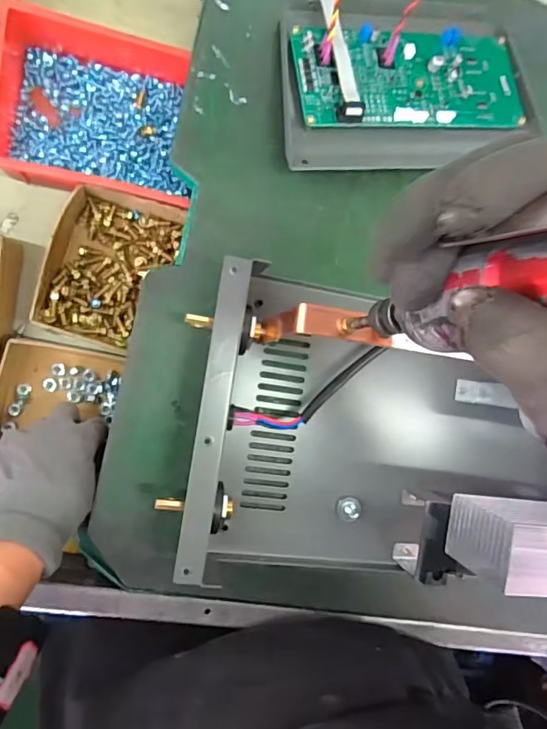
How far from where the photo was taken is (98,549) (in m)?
0.390

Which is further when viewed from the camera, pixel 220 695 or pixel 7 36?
pixel 7 36

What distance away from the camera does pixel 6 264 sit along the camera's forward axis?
411 millimetres

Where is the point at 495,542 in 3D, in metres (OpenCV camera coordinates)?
(0.146, 0.117, 0.321)

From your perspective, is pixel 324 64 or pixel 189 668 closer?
pixel 189 668

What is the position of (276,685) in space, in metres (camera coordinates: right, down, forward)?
(0.002, 0.213, 0.324)

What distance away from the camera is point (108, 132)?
1.498 feet

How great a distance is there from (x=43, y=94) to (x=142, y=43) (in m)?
0.102

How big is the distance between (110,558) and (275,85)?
16.27 inches

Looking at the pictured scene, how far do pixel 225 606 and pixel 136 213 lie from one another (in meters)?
0.365

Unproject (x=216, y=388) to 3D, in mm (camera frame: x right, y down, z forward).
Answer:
(-40, 17, 340)

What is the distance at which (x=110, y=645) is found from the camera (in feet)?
1.478

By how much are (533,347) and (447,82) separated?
0.376 metres

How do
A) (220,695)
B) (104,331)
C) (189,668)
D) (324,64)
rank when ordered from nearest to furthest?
(220,695)
(189,668)
(324,64)
(104,331)

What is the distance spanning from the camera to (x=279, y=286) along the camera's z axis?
408 mm

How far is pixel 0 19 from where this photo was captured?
0.391m

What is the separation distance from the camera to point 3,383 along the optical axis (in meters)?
0.439

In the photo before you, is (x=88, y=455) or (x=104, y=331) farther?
(x=104, y=331)

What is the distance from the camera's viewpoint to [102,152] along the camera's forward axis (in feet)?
1.487

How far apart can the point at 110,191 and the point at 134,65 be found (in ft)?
0.405

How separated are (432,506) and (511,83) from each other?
372 millimetres

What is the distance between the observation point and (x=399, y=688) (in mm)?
330

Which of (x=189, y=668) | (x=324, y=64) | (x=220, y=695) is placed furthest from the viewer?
(x=324, y=64)
